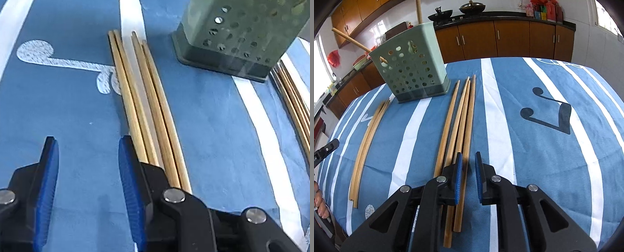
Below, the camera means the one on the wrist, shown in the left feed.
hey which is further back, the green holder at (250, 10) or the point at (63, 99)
The green holder at (250, 10)
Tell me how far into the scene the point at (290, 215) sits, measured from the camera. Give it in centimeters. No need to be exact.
Approximately 22 centimeters
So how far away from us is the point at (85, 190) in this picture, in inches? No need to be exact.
Approximately 7 inches
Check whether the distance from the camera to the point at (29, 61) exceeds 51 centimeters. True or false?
False
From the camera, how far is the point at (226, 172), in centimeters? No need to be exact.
Approximately 22 centimeters
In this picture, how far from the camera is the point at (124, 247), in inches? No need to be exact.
Approximately 6 inches
